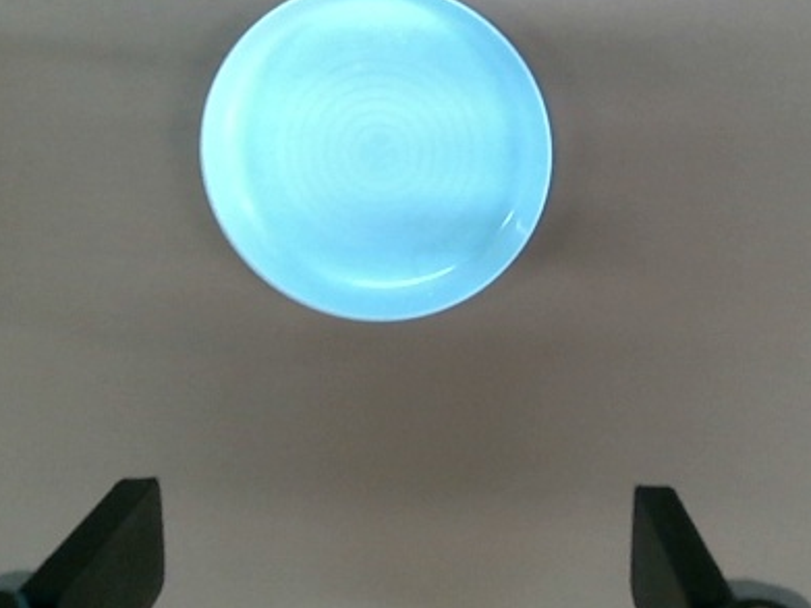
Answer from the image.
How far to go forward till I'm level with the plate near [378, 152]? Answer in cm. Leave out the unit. 28.7
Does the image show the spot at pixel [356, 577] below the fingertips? yes
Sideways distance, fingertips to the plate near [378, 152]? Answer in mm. left 30
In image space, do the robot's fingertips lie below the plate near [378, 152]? yes
